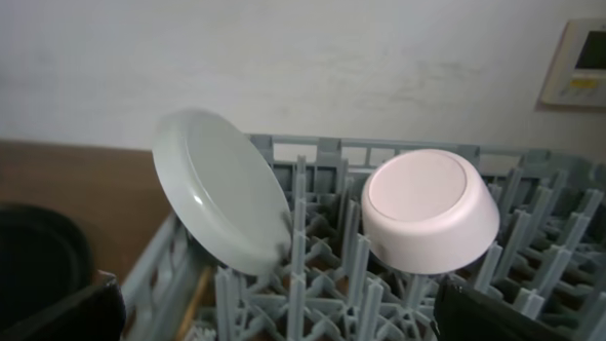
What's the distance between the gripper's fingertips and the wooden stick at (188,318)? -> The wooden stick at (188,318) is located 22.5 centimetres from the end effector's fingertips.
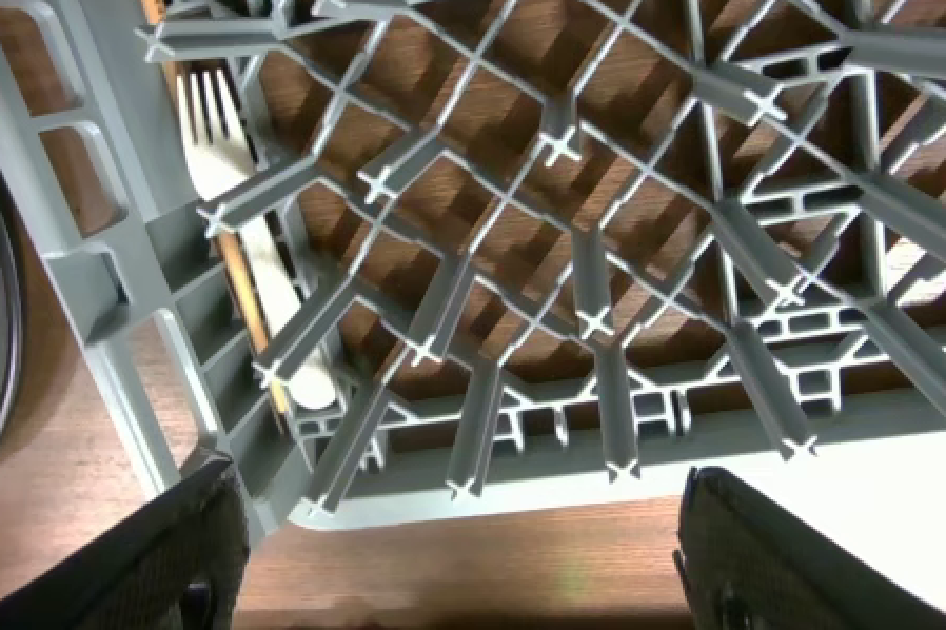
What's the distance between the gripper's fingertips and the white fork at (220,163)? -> The white fork at (220,163) is located 19.1 centimetres from the end effector's fingertips.
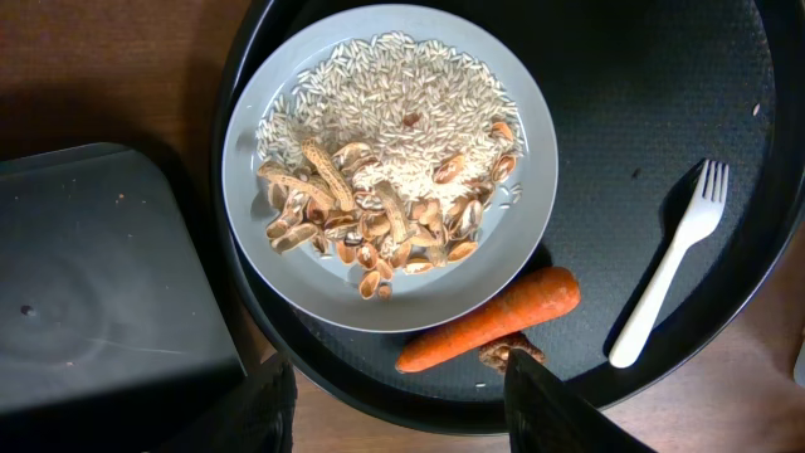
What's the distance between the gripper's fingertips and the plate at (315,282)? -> The plate at (315,282) is located 17.2 centimetres from the end effector's fingertips.
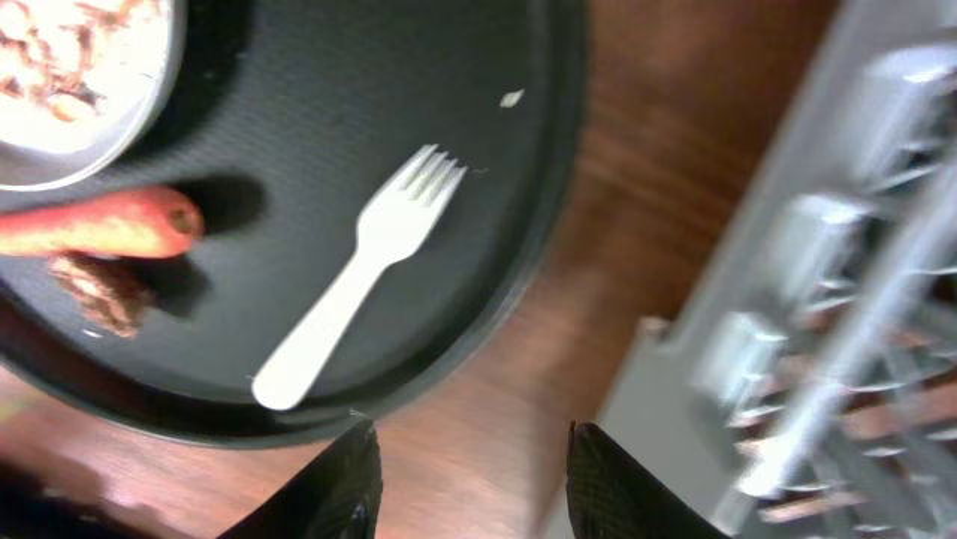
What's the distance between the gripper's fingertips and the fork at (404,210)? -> The fork at (404,210) is located 13.4 centimetres from the end effector's fingertips.
